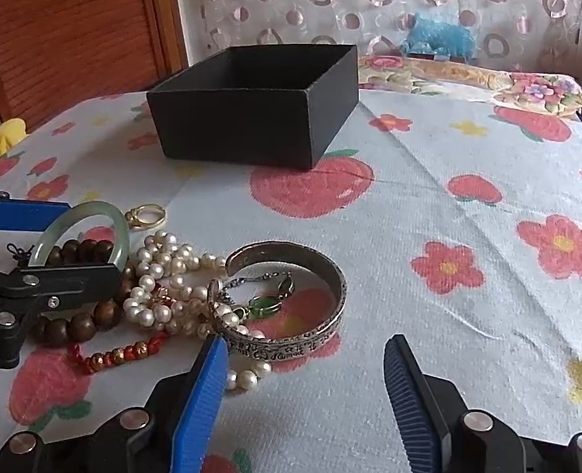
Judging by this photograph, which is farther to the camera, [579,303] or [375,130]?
[375,130]

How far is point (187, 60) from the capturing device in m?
2.31

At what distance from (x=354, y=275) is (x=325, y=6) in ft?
6.91

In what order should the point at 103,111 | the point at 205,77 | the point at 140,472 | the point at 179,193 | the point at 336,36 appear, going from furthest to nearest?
1. the point at 336,36
2. the point at 103,111
3. the point at 205,77
4. the point at 179,193
5. the point at 140,472

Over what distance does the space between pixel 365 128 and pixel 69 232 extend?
235 millimetres

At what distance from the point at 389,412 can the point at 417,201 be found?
0.431 feet

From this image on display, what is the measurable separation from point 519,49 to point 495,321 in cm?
208.9

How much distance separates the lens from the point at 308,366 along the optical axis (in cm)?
14.8

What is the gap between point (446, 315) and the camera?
0.16m

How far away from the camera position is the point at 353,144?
28.2 cm

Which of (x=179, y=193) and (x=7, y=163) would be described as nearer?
(x=179, y=193)

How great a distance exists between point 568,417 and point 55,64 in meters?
1.24

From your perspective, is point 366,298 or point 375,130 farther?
point 375,130

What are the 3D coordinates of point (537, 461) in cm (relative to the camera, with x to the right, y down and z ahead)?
(5.2, 4.8, 6.1)

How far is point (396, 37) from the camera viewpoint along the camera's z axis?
1868 millimetres

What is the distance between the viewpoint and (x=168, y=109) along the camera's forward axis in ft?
0.87

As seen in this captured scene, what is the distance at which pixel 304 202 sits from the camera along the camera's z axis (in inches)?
9.08

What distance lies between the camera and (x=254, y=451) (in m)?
0.12

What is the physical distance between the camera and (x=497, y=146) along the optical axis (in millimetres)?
265

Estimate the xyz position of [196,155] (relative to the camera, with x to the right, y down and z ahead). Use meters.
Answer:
(-0.071, -0.061, 0.285)

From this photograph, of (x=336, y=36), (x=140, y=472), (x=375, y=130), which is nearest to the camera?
(x=140, y=472)

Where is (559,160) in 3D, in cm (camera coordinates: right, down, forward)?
(20.6, -6.1, 24.7)
